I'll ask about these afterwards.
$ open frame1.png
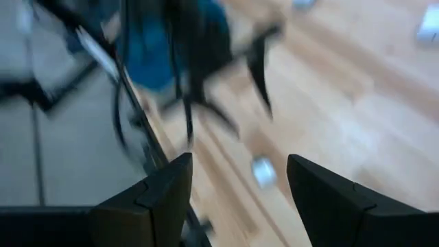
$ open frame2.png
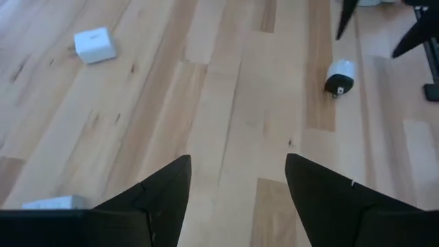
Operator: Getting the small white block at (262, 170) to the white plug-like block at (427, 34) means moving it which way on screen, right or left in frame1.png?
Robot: Right
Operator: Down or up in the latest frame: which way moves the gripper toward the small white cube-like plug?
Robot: Up
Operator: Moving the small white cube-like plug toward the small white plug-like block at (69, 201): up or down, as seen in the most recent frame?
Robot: Down
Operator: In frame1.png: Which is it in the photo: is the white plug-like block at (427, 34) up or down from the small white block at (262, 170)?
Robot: Up
